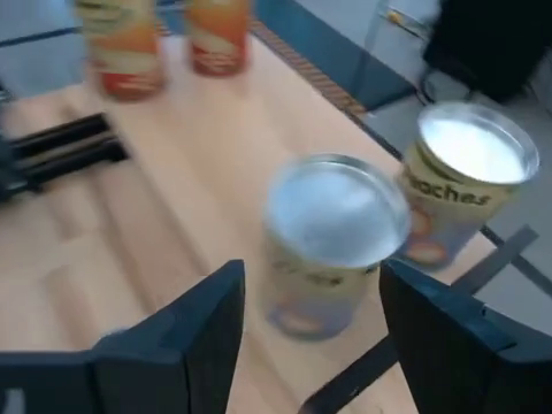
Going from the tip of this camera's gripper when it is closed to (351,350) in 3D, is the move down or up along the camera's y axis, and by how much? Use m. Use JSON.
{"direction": "down", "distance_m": 0.070}

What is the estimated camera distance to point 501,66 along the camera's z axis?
1.795 m

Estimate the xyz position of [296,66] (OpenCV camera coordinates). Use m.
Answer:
(0.108, -0.751, 1.999)

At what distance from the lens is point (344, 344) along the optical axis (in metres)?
0.233

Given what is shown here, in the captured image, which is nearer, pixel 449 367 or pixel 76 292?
pixel 449 367

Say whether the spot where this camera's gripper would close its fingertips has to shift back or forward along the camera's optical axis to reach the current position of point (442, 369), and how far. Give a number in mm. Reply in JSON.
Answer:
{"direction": "back", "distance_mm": 35}

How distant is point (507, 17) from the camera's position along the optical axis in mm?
1681

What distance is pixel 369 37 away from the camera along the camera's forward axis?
2.259 m

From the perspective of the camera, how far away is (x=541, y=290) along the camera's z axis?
1.354m

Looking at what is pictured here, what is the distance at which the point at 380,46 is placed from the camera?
220.0 centimetres

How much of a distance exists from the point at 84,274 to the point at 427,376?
0.405 metres

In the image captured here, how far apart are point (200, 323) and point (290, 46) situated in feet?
7.375

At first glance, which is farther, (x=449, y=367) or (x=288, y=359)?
(x=288, y=359)

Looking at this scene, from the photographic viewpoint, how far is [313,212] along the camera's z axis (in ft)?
0.587

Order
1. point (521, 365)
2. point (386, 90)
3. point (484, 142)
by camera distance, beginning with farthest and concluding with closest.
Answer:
point (386, 90) > point (484, 142) > point (521, 365)

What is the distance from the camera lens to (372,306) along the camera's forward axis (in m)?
0.250

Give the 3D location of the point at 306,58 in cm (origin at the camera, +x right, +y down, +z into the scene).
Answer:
(16.9, -81.9, 205.9)

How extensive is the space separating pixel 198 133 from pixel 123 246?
178 mm

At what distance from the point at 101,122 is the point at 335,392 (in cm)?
48.1

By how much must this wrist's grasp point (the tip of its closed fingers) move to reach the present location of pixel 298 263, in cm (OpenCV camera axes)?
(-0.3, 0.7, 6.2)

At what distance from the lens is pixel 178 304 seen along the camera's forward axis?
77 millimetres

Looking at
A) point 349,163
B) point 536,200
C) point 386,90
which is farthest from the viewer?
point 386,90

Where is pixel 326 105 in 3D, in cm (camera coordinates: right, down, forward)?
(5.1, -10.2, 37.7)

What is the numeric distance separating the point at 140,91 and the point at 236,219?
0.164 m

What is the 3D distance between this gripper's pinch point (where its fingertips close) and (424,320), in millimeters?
35

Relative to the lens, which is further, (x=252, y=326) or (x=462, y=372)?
(x=252, y=326)

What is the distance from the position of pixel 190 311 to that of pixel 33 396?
0.037m
